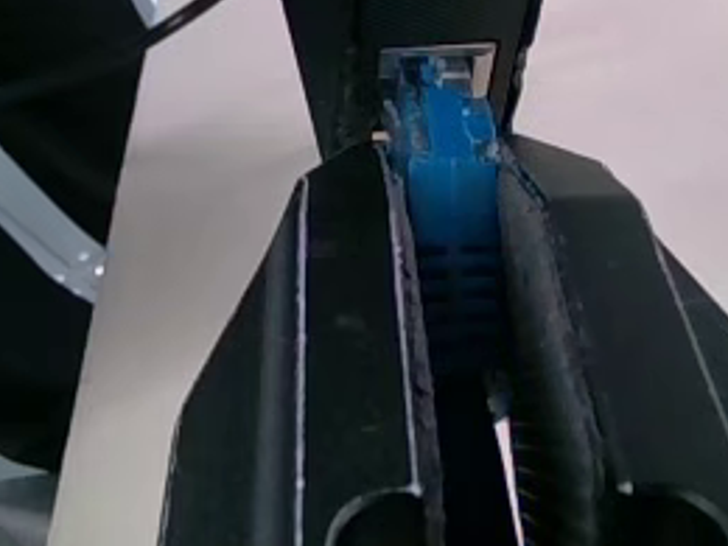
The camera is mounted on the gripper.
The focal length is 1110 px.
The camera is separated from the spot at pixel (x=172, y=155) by 33.8 centimeters.
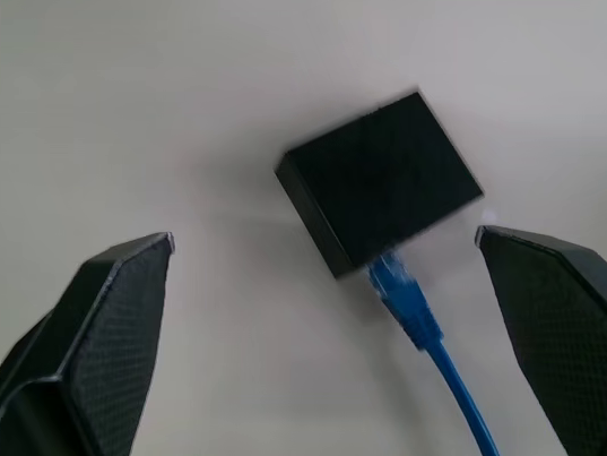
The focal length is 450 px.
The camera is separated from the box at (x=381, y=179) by 14.1 centimeters.
